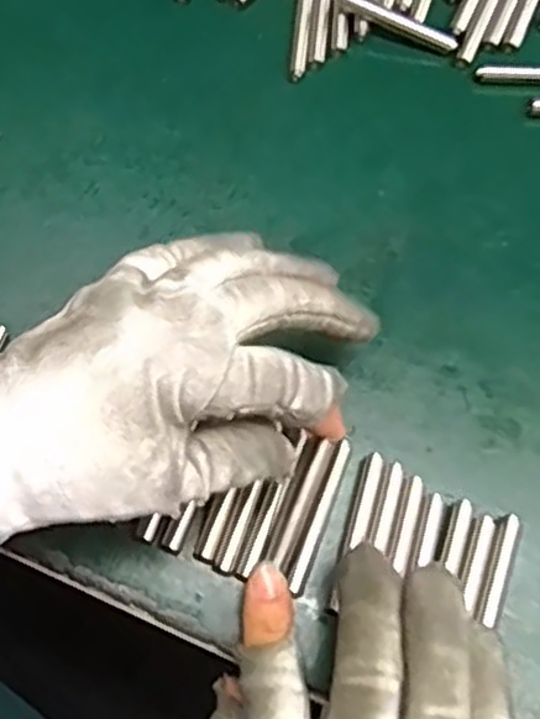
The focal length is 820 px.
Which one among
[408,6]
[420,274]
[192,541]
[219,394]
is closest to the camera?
[219,394]

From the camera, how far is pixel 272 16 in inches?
15.05

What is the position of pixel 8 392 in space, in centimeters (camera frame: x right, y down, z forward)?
(-7.8, 1.0, 23.6)

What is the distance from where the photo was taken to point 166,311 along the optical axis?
0.256 m

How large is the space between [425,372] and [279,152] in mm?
113

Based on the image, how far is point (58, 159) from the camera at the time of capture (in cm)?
34.7

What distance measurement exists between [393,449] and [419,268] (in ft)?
0.251

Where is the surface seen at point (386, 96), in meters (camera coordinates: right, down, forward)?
(0.051, -0.120, 0.375)

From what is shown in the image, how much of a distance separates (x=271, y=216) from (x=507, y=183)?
0.340 ft

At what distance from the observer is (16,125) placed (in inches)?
13.85

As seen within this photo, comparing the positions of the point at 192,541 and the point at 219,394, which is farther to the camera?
the point at 192,541

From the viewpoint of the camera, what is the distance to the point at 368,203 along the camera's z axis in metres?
0.355

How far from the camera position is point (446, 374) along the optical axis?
1.100 feet

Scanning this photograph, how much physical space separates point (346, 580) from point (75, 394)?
0.112 metres

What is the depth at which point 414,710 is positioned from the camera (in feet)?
0.853

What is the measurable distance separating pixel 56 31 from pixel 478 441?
0.853 ft

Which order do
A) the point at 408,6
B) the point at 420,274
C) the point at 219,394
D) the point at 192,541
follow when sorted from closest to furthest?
the point at 219,394 → the point at 192,541 → the point at 420,274 → the point at 408,6

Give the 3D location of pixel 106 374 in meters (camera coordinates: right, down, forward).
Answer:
(-0.048, 0.004, 0.236)

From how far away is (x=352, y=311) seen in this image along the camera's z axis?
11.42 inches

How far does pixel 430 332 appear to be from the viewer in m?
0.339

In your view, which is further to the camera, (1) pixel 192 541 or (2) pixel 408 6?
(2) pixel 408 6

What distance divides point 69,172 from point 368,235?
0.131m
